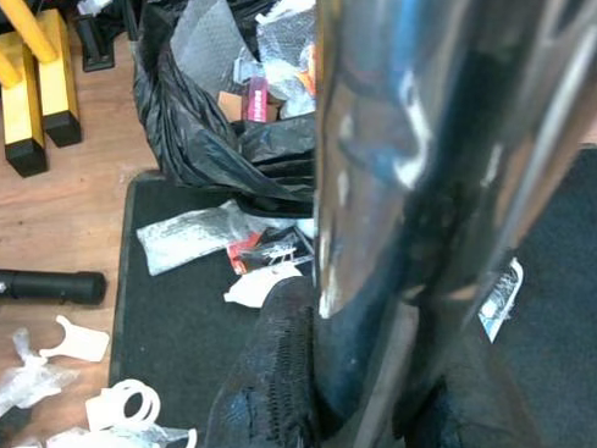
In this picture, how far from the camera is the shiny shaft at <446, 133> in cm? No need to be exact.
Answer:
~5cm.
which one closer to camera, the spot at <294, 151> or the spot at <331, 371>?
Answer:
The spot at <331, 371>.
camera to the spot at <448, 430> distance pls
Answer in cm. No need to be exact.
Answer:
~6cm.
